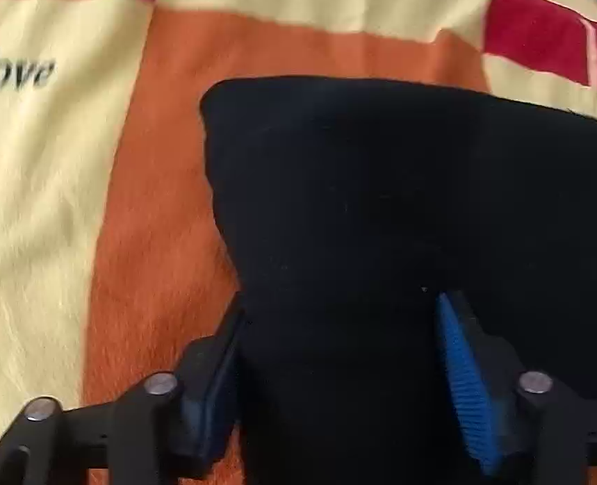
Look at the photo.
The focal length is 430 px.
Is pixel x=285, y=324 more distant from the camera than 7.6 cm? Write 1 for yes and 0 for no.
1

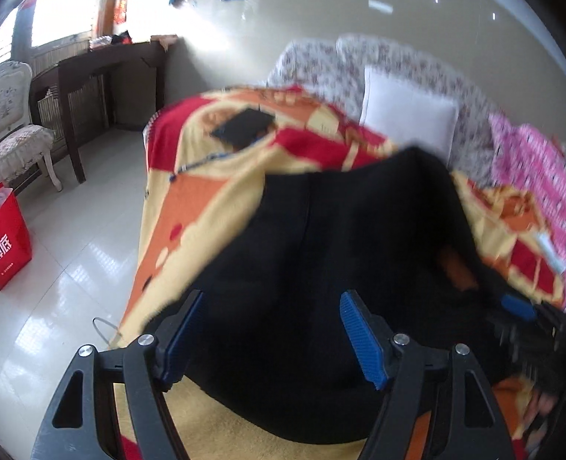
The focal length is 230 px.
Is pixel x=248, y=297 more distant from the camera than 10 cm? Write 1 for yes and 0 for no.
1

